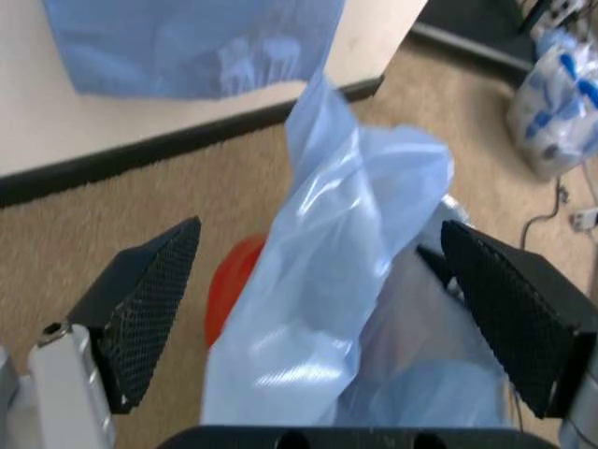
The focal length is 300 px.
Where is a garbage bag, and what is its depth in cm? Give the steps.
Location: (188, 49)
Edges: (58, 49), (329, 49)
Apparent size = 329 - 58 = 271 px
Real size ~ 33.4 cm
Distance from the camera = focal length * real size / apparent size = 300 * 33.4 / 271 = 37.0 cm
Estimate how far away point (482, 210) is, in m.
0.83
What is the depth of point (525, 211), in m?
0.92
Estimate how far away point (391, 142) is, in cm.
20.0
